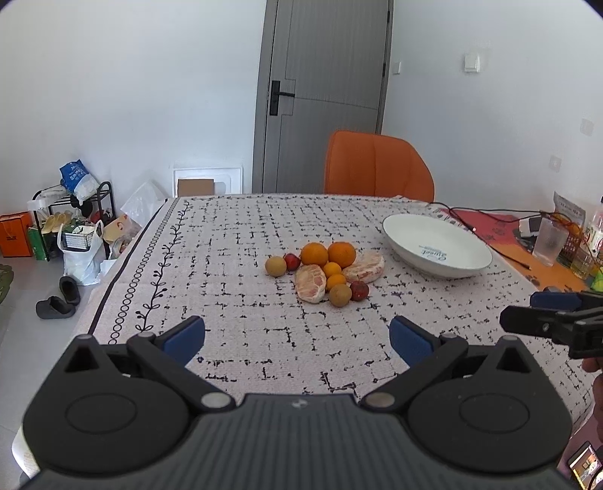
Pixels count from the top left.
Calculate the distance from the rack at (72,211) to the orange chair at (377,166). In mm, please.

1907 mm

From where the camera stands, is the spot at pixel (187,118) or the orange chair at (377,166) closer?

the orange chair at (377,166)

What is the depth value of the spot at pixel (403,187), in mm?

1016 mm

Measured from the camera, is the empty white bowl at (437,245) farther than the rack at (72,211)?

no

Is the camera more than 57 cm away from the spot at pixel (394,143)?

yes

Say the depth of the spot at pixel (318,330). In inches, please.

11.2 in

